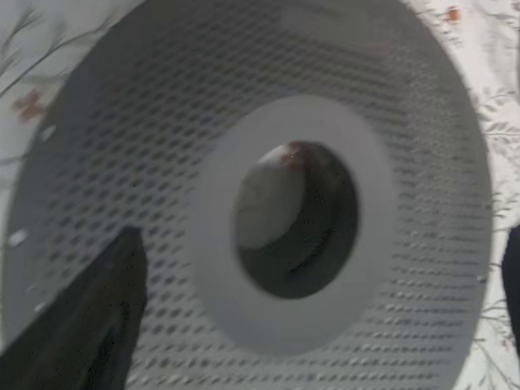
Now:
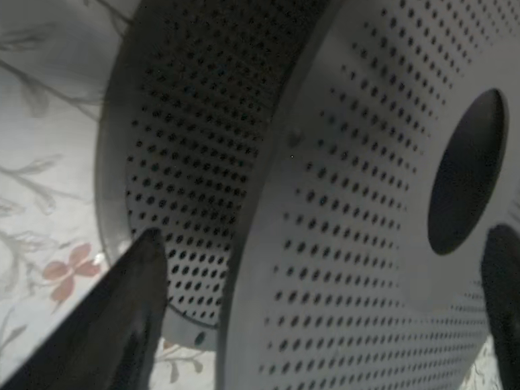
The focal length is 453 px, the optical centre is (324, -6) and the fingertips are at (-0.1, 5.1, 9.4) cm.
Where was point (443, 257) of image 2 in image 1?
[307, 298]
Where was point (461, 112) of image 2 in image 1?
[237, 185]
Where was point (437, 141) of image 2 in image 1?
[208, 226]
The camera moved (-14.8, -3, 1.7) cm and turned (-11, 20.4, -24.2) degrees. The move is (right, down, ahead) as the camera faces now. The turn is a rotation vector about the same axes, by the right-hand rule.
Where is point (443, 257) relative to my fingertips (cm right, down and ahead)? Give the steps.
Same point in image 1: (307, 298)
Lens distortion: small
Corrected for the turn = (307, 298) rotated by (11, -20.4, 24.2) degrees = (38, 148)
Disparity in x = 38 − 443 = -405 px
Pixels from centre = 38 − 324 = -286 px
Depth = (focal length × move right − pixels from centre × move ahead) / disparity = (453 × (-14.8) − (-286) × 1.7) / (-405) = (-6704.4 − (-486.2)) / (-405) = -6218.2 / (-405) = 15.4 cm
Right of the camera ≈ 4.0 cm
Down from the camera ≈ 8.4 cm
Offset = (right, down, depth) − fingertips = (4.0, 8.4, 15.4) − (-0.1, 5.1, 9.4) = (4.1, 3.3, 6.0) cm
Between the fingers? no
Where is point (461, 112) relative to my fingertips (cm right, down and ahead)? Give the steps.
Same point in image 1: (237, 185)
Lens distortion: small
Corrected for the turn = (237, 185) rotated by (11, -20.4, 24.2) degrees = (-2, 21)
Disparity in x = -2 − 461 = -463 px
Pixels from centre = -2 − 324 = -326 px
Depth = (focal length × move right − pixels from centre × move ahead) / disparity = (453 × (-14.8) − (-326) × 1.7) / (-463) = (-6704.4 − (-554.2)) / (-463) = -6150.2 / (-463) = 13.3 cm
Right of the camera ≈ 4.0 cm
Down from the camera ≈ 3.2 cm
Offset = (right, down, depth) − fingertips = (4.0, 3.2, 13.3) − (-0.1, 5.1, 9.4) = (4.1, -1.9, 3.9) cm
Between the fingers? no
